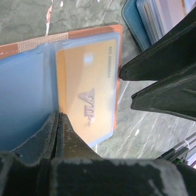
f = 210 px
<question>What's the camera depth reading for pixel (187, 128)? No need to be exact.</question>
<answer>51 cm</answer>
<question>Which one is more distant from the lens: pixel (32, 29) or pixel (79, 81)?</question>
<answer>Pixel (79, 81)</answer>
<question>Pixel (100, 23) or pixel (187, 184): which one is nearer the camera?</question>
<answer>Pixel (100, 23)</answer>
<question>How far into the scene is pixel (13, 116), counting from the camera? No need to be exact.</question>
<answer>11 cm</answer>
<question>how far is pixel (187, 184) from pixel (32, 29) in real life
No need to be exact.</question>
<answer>42 cm</answer>
